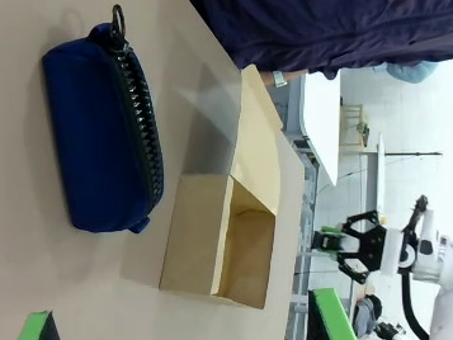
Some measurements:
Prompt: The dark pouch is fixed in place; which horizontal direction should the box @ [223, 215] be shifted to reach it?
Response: left

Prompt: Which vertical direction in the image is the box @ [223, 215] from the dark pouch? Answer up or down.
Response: down

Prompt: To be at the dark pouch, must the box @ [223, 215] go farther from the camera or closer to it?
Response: closer

